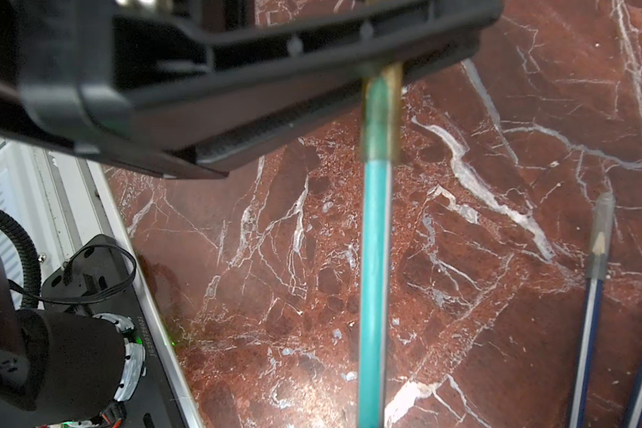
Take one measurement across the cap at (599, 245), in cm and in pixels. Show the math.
Physical span: about 4.7 cm
Edges: (595, 278), (606, 192)
Span in the image = sqrt((606 - 595)^2 + (278 - 192)^2) = 87 px
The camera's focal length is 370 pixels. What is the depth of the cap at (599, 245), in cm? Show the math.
Depth = focal length * physical span / span in the image = 370 * 4.7 / 87 = 20.0 cm
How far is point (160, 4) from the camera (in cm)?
6.3
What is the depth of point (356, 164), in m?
0.263
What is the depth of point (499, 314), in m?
0.207
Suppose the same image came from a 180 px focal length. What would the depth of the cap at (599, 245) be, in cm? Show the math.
Depth = focal length * physical span / span in the image = 180 * 4.7 / 87 = 9.7 cm
